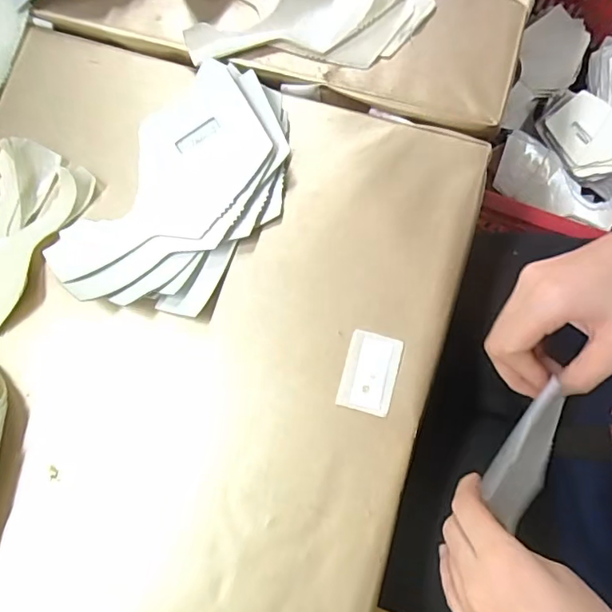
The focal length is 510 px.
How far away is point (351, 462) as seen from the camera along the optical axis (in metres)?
0.35

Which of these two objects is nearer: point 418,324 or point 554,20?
point 418,324

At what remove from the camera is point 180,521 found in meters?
0.34

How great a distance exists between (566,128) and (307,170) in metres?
0.47

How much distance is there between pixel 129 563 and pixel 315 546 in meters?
0.12

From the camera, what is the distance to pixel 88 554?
0.34m

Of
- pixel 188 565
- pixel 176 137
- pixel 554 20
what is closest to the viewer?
pixel 188 565

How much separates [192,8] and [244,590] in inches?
17.38

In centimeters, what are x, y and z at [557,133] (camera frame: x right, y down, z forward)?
(33.7, -23.1, 69.1)

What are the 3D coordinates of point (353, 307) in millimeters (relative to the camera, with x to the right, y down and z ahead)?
(34, 1, 371)

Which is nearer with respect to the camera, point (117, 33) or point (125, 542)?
point (125, 542)

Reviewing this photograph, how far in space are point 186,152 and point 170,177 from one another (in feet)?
0.07

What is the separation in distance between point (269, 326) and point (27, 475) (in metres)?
0.19

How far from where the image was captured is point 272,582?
327 mm

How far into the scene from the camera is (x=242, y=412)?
351 mm

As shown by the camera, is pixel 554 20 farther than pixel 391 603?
Yes

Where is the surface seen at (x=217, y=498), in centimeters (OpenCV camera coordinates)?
(-5.8, 12.6, 33.9)

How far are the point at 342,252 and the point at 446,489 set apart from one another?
0.872 ft

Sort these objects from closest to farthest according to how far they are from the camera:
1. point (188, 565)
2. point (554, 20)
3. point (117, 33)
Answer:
point (188, 565)
point (117, 33)
point (554, 20)

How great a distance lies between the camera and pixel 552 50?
30.24 inches

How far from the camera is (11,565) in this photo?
335 millimetres

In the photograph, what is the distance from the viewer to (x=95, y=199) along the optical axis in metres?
0.39

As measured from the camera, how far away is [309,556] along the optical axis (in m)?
0.33
